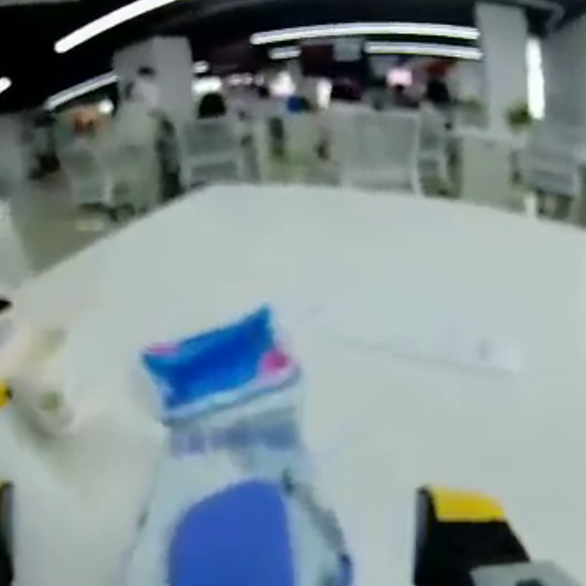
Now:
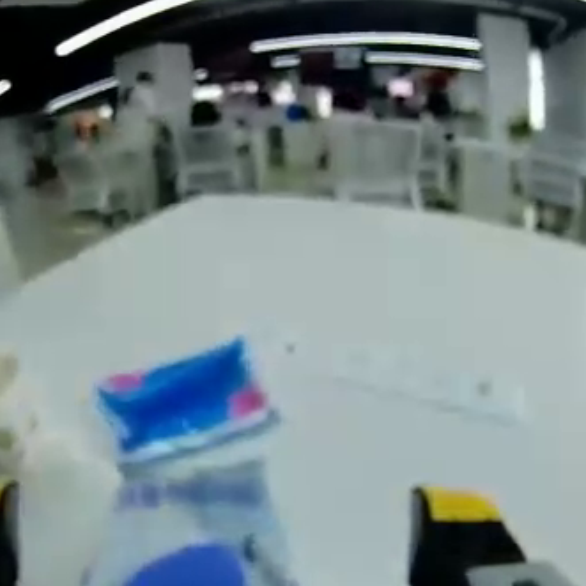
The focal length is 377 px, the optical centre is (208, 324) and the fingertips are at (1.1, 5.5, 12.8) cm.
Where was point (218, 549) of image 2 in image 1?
[260, 485]
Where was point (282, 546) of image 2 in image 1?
[317, 477]
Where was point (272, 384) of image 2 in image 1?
[296, 346]
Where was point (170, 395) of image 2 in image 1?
[208, 358]
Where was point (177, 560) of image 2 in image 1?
[224, 496]
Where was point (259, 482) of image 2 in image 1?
[292, 425]
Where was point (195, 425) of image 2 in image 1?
[230, 383]
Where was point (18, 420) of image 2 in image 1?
[66, 385]
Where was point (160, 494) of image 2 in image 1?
[205, 441]
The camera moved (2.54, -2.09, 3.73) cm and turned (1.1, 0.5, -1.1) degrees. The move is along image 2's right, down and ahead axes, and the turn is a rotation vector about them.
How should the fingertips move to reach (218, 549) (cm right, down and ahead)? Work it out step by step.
In image 1: (260, 485)
Lens distortion: too large to triangulate
Depth by eye ≈ 19.3 cm
Right of the camera ≈ 0.6 cm
Down from the camera ≈ 13.2 cm
Offset = (right, down, depth) − fingertips = (0.6, 13.2, 19.3) − (1.1, 5.5, 12.8) = (-0.5, 7.7, 6.5) cm
Between the fingers? no
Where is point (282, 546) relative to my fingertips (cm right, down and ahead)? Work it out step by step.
In image 1: (317, 477)
Lens distortion: too large to triangulate
Depth by eye ≈ 19.0 cm
Right of the camera ≈ 4.3 cm
Down from the camera ≈ 13.0 cm
Offset = (right, down, depth) − fingertips = (4.3, 13.0, 19.0) − (1.1, 5.5, 12.8) = (3.2, 7.5, 6.2) cm
Between the fingers? no
